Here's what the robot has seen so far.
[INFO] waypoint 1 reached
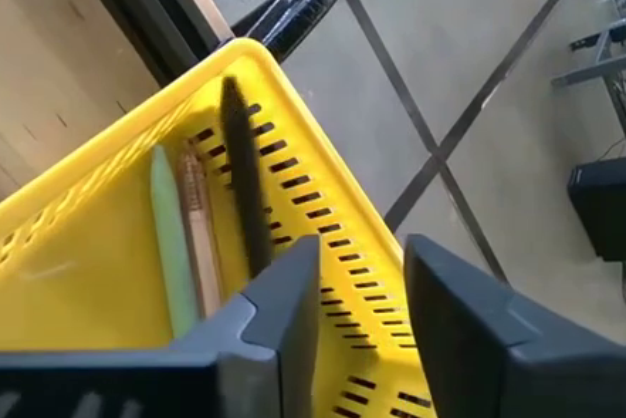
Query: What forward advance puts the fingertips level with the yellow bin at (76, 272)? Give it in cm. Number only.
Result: 2.6
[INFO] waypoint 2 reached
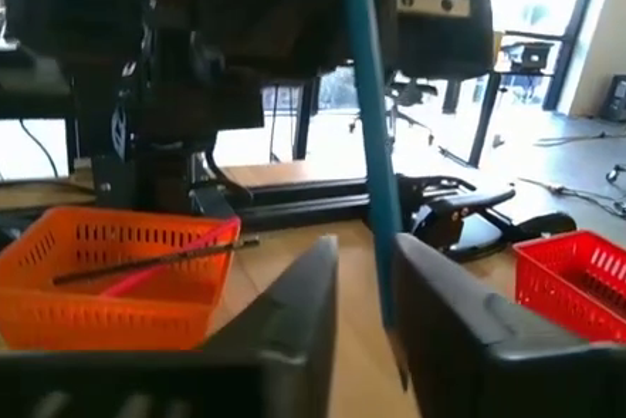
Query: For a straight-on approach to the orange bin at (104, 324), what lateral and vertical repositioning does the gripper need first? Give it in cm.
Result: left 15.2; down 13.7
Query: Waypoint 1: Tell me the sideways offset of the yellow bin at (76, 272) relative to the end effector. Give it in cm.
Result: left 8.8
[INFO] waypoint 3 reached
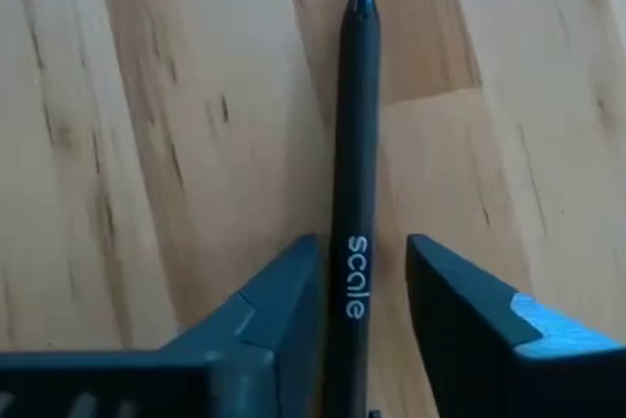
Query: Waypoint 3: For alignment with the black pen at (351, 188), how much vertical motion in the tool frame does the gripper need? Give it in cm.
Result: up 1.6
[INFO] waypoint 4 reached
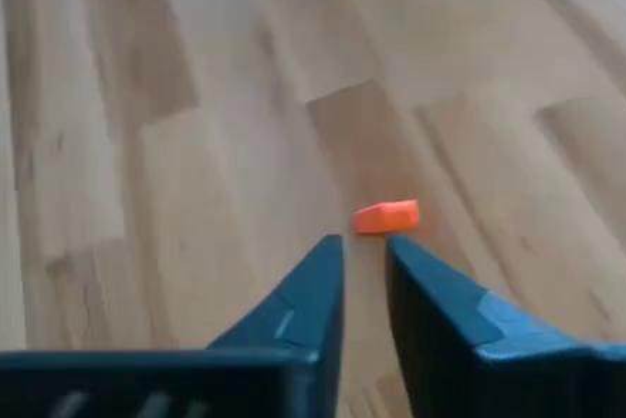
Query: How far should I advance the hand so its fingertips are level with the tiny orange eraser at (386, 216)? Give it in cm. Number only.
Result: 6.8
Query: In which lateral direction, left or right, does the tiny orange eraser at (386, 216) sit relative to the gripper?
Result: right
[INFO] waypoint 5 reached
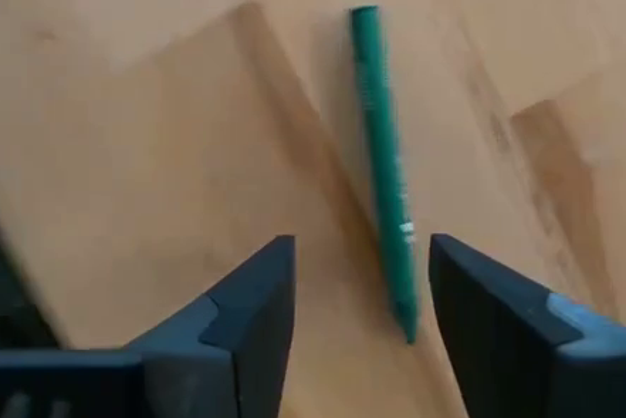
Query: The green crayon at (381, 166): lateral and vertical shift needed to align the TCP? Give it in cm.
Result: right 0.4; up 1.6
